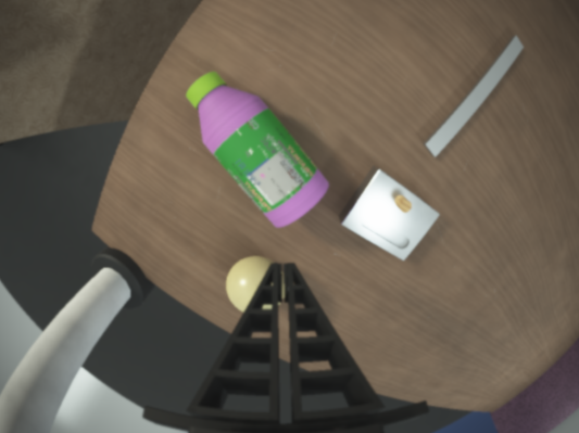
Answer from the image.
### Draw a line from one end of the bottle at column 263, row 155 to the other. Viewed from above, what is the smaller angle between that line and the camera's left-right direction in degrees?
51 deg.

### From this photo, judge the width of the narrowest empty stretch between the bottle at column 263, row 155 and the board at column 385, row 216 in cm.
3 centimetres.

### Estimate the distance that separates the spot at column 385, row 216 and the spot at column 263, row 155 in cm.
12 centimetres.

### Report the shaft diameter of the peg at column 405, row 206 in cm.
1 centimetre.

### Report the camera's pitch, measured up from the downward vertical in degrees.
23 deg.

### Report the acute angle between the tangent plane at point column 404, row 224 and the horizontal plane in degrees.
0 deg.

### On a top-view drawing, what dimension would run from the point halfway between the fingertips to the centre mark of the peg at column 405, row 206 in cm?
10 centimetres.

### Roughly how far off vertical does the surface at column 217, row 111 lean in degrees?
59 deg.

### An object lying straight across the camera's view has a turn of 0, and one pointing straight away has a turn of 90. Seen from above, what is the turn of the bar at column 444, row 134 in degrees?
48 deg.

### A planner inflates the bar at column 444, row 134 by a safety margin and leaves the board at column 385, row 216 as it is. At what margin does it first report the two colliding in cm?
4 centimetres.

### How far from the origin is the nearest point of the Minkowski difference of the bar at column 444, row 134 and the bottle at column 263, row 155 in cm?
10 centimetres.

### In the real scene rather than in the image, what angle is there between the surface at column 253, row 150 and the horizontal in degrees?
10 deg.

